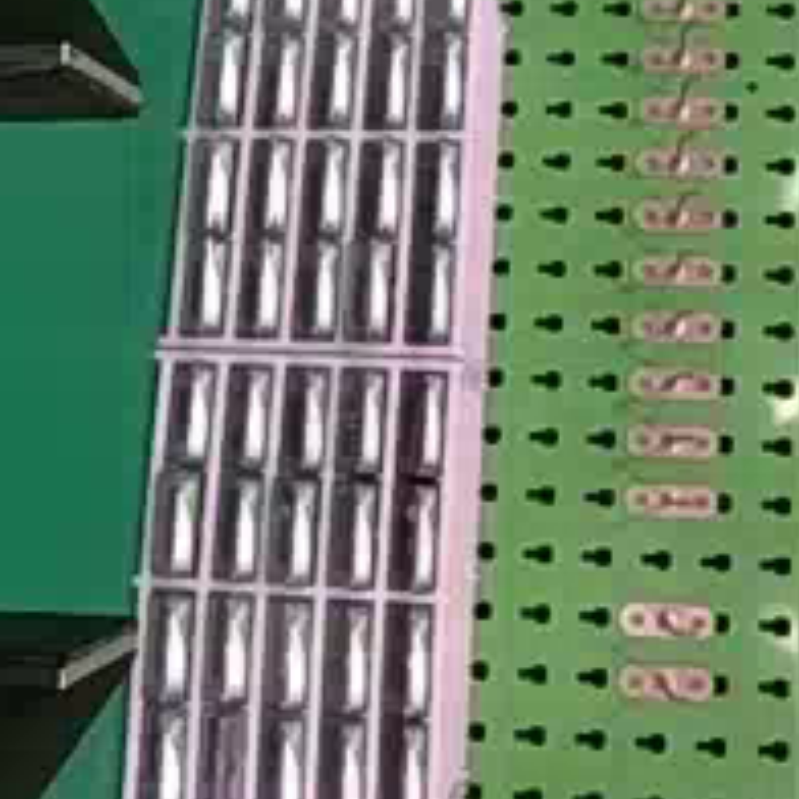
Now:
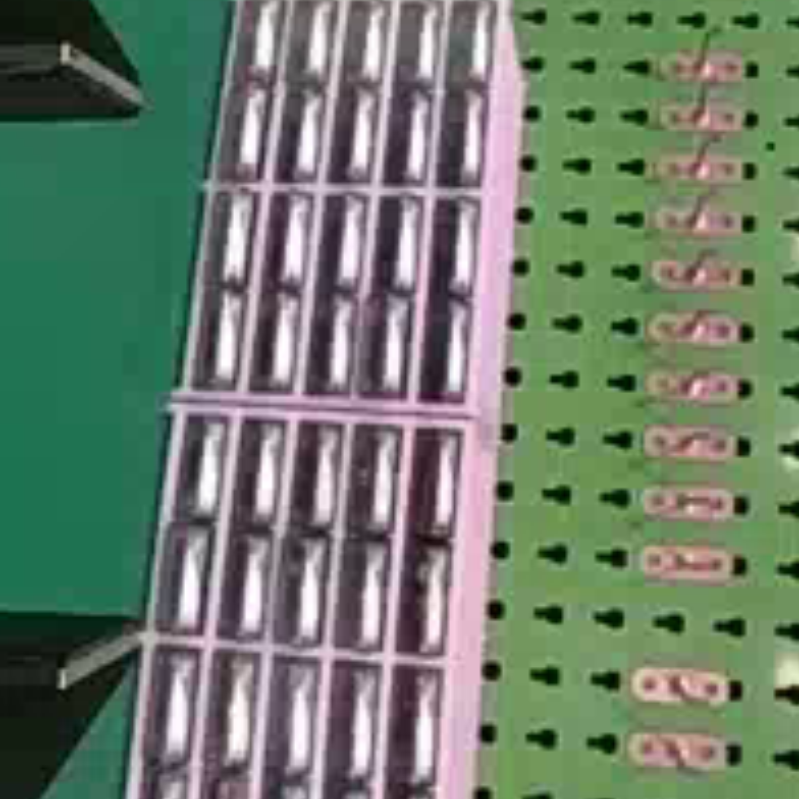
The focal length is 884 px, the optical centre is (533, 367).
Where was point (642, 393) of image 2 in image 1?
[626, 335]
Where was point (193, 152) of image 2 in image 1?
[172, 99]
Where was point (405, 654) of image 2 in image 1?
[397, 591]
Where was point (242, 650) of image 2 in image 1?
[236, 591]
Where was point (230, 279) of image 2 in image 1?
[213, 227]
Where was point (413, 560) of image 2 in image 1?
[403, 499]
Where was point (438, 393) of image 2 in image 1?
[423, 335]
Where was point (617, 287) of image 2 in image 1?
[600, 231]
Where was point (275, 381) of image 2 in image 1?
[260, 326]
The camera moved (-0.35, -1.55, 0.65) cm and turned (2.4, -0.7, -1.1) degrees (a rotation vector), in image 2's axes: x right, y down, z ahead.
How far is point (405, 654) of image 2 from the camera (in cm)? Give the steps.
Same point in image 1: (397, 591)
Lens distortion: small
With the camera's turn undone = (397, 591) rotated by (-2.4, 0.7, 1.1) degrees = (402, 628)
Disparity in y = 628 - 654 = -26 px
Pixels from centre = 628 - 367 = 261 px
Depth = (focal length · move down - pixels from centre · move ahead) / disparity = (884 · (-1.55) - 261 · 0.65) / (-26) = (-1370.2 - 169.65) / (-26) = -1539.85 / (-26) = 59.2 cm
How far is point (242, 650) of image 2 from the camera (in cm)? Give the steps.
Same point in image 1: (236, 591)
Lens distortion: small
With the camera's turn undone = (236, 591) rotated by (-2.4, 0.7, 1.1) degrees = (240, 624)
Disparity in y = 624 - 650 = -26 px
Pixels from centre = 624 - 367 = 257 px
Depth = (focal length · move down - pixels from centre · move ahead) / disparity = (884 · (-1.55) - 257 · 0.65) / (-26) = (-1370.2 - 167.05) / (-26) = -1537.25 / (-26) = 59.1 cm
